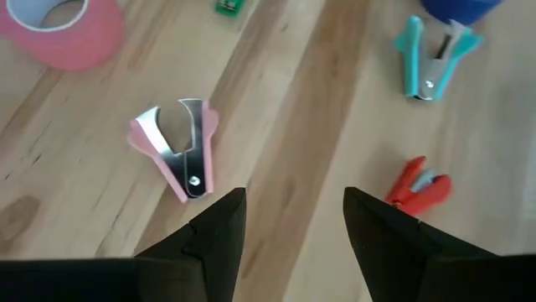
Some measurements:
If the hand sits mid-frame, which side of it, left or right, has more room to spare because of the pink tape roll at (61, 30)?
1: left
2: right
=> 2
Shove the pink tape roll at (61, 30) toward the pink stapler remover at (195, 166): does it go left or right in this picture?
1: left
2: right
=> 2
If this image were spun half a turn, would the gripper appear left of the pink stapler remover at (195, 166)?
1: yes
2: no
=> 1
